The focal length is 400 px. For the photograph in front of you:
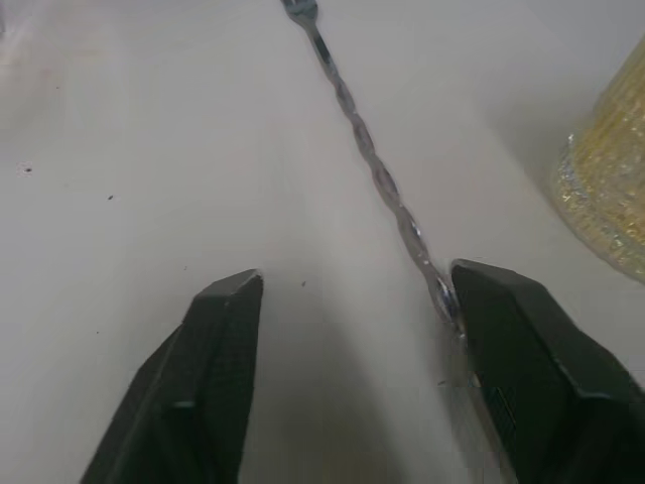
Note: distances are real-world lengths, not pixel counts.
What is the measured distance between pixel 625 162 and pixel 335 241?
0.08 metres

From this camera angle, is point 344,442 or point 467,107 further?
point 467,107

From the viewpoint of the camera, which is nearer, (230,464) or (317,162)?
(230,464)

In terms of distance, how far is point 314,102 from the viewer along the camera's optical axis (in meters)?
0.14

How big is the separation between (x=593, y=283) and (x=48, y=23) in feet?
0.70

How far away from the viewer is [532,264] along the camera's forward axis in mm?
105

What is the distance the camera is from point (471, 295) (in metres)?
0.08

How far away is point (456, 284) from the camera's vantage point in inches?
3.48

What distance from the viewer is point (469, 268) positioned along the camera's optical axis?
83 millimetres

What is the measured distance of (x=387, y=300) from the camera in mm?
100

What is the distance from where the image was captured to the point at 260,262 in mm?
103

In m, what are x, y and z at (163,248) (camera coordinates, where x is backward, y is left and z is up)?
(-0.105, 0.042, -0.002)

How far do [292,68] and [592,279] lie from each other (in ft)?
0.39

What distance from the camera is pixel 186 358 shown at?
61 millimetres

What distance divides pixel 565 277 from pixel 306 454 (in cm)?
7.9

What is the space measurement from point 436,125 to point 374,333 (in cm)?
7.7

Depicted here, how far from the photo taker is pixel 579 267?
0.346ft

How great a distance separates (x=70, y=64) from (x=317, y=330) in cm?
13.6

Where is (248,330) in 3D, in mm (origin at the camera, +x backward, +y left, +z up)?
(-78, 15, -18)

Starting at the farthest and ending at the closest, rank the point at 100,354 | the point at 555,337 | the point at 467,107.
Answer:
the point at 467,107 → the point at 100,354 → the point at 555,337

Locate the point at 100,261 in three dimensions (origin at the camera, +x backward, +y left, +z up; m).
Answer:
(-0.103, 0.058, -0.005)

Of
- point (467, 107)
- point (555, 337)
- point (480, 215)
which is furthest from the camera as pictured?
point (467, 107)

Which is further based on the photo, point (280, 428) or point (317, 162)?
point (317, 162)
